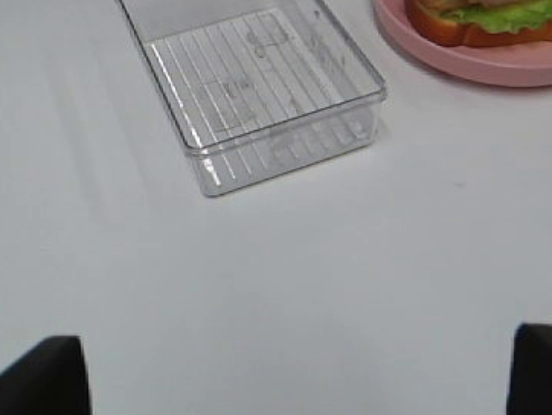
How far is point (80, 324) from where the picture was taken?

About 42.4 centimetres.

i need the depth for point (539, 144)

Maybe 49.6 centimetres.

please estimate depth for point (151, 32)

That's 58.6 centimetres.

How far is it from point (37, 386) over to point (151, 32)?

approx 51.6 centimetres

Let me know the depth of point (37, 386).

Around 9.9 centimetres.

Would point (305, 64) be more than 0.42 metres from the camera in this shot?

yes

